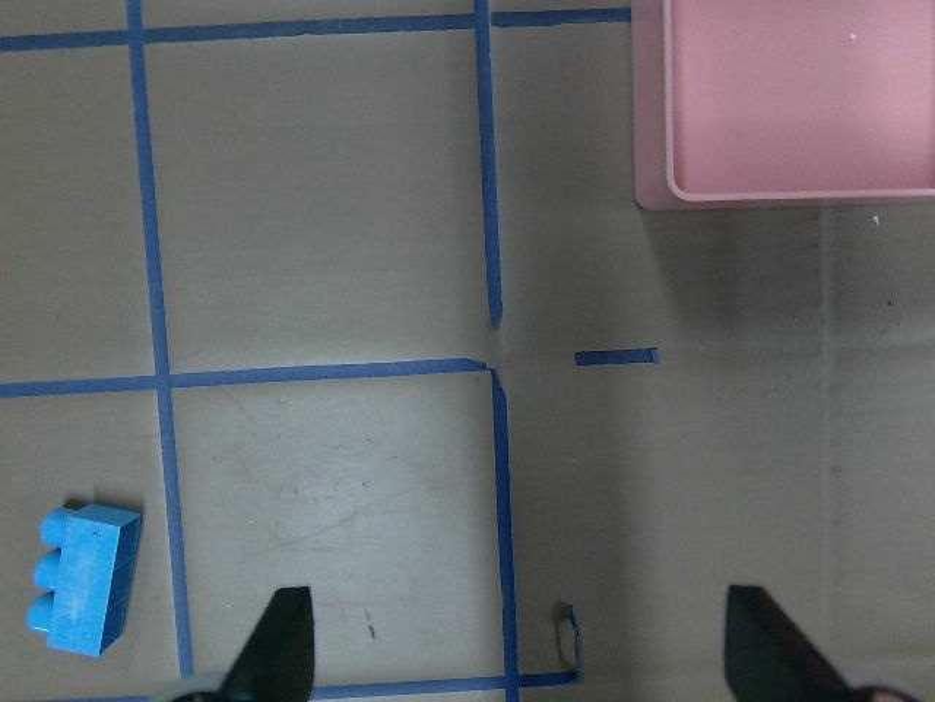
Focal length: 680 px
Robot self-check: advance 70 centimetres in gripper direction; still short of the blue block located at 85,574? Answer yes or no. no
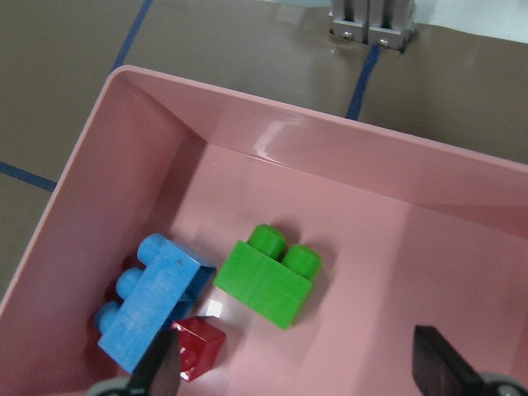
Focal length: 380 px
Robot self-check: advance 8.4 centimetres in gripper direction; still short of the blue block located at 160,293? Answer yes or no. yes
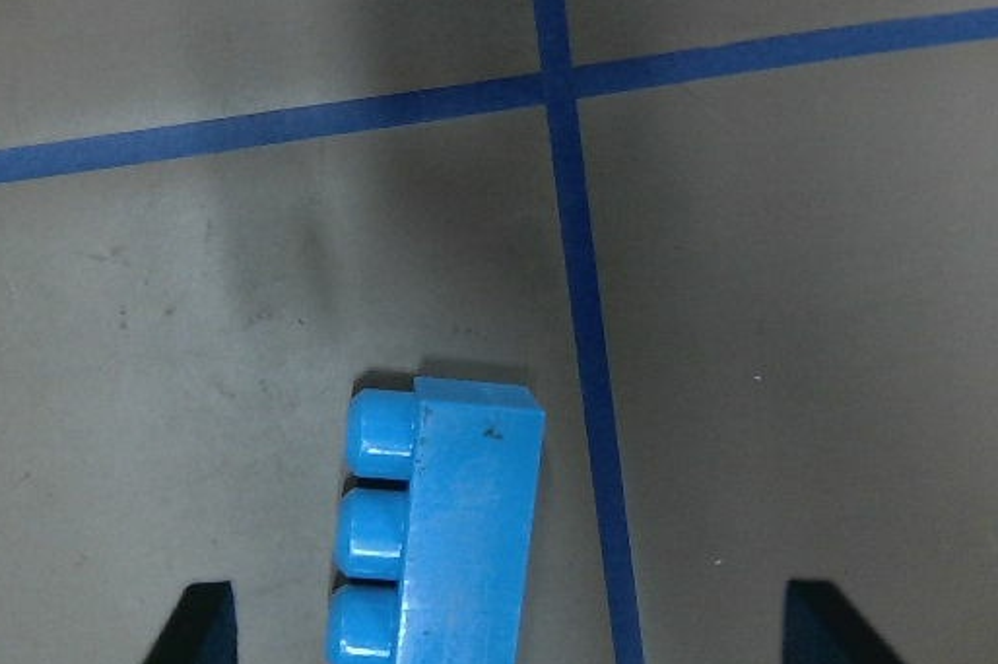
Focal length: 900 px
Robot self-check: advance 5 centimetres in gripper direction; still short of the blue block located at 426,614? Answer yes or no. yes
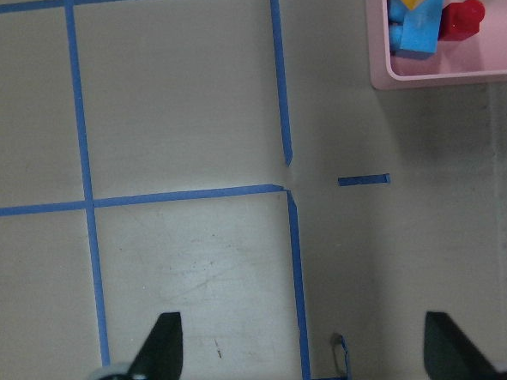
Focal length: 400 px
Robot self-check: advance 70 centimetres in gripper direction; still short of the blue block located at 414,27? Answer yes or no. no
